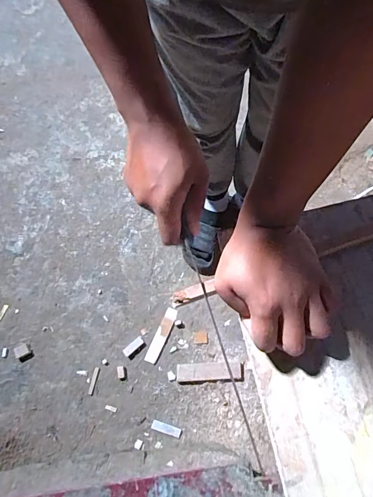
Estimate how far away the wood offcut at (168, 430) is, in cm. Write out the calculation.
Opposite edges: (151, 424), (181, 434)
Actual span ≈ 8.4 cm
Span in pixels = √((181 - 151)² + (434 - 424)²) = 32 px
Focal length ≈ 360 px
Depth = focal length · actual span / span in pixels = 360 · 8.4 / 32 = 94.5 cm
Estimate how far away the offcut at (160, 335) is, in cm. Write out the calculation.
Opposite edges: (174, 308), (148, 363)
Actual span ≈ 17.3 cm
Span in pixels = √((174 - 148)² + (363 - 308)²) = 61 px
Depth = focal length · actual span / span in pixels = 360 · 17.3 / 61 = 102.1 cm
